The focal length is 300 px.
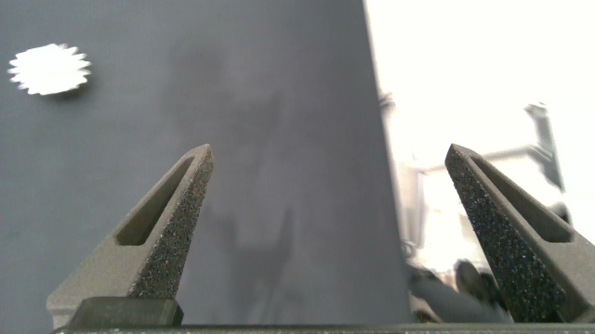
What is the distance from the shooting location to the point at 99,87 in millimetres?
344

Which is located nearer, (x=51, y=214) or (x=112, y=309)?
(x=112, y=309)

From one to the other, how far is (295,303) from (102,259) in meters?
0.341

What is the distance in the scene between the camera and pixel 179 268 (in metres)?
0.093

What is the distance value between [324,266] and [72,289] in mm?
355

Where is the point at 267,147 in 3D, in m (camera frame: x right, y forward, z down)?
(-0.045, 0.393, -0.025)

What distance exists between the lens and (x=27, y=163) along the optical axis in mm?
313

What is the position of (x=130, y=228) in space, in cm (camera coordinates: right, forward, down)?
(-4.7, 8.2, 1.7)

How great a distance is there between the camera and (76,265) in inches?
12.30

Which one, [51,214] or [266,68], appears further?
[266,68]

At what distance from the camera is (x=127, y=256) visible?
7.3cm

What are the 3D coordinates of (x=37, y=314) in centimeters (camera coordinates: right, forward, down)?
(-26.3, 29.9, 14.7)

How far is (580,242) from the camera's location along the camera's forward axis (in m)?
0.077

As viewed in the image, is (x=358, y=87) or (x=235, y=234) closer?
(x=235, y=234)

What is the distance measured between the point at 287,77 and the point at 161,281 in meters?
0.372

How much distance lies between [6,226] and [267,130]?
0.947 feet

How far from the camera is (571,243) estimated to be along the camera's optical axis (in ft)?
0.250

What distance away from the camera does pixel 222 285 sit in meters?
0.352

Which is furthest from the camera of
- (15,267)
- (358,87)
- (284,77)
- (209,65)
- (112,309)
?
(358,87)

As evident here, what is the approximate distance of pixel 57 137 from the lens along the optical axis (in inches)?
12.76

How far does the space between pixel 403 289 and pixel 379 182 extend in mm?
155

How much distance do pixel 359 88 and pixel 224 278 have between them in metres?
0.321

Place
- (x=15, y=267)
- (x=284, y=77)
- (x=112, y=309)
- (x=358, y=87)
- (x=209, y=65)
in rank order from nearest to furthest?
(x=112, y=309) < (x=15, y=267) < (x=209, y=65) < (x=284, y=77) < (x=358, y=87)
